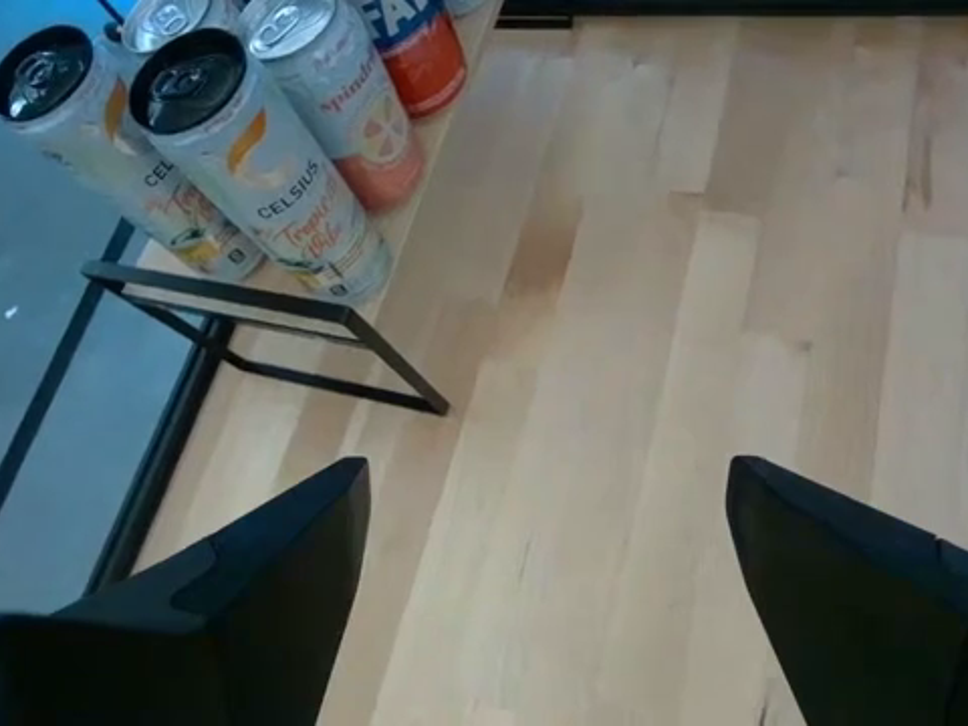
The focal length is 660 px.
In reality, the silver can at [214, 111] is 0.053 m wide.
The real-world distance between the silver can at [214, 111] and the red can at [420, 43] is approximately 0.166 m.
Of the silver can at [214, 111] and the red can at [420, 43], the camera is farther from the red can.
